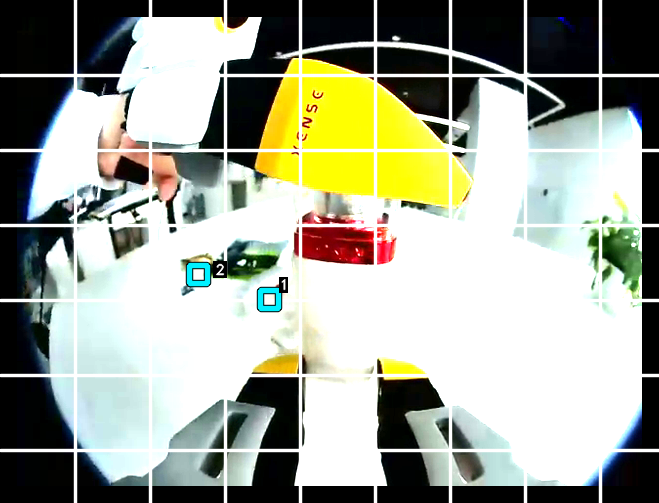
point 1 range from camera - 0.226 metres
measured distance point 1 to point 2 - 0.150 metres
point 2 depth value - 0.267 metres
